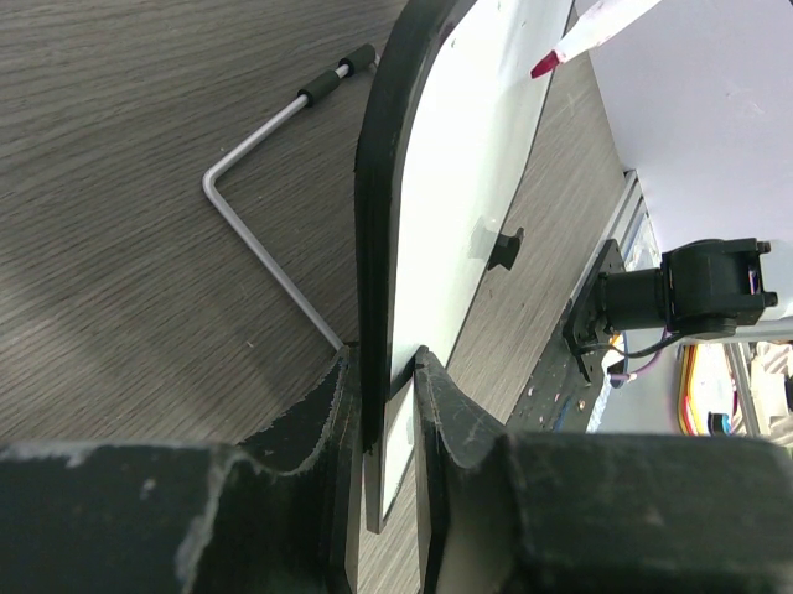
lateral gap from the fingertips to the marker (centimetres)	right by 5.1
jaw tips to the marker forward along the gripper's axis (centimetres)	3.6
